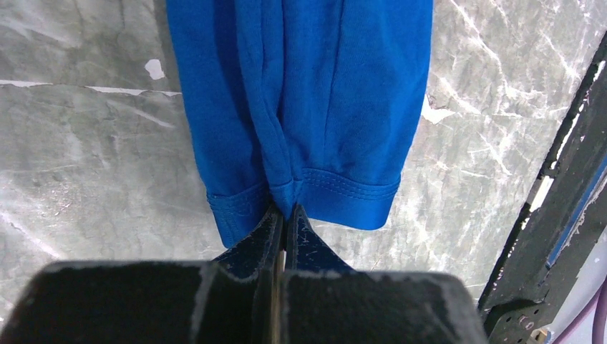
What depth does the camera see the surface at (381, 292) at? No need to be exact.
Approximately 3 cm.
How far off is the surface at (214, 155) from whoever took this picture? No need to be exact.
Approximately 13 cm.
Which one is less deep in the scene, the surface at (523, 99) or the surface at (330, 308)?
The surface at (330, 308).
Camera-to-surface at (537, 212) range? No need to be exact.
Approximately 24 cm.
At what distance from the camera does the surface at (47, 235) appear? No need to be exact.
Approximately 13 cm.
